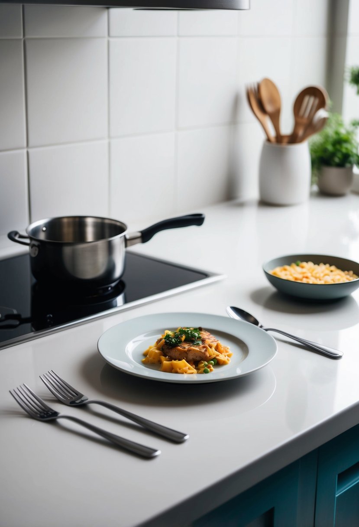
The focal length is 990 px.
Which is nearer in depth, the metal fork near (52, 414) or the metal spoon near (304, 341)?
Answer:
The metal fork.
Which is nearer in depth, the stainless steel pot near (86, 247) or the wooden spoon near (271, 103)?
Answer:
The stainless steel pot.
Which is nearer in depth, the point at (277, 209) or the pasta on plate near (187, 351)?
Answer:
The pasta on plate near (187, 351).
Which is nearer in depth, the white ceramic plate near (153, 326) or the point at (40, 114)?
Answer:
The white ceramic plate near (153, 326).
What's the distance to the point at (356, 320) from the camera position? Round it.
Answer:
Approx. 163 cm.
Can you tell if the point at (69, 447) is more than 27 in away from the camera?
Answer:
Yep.
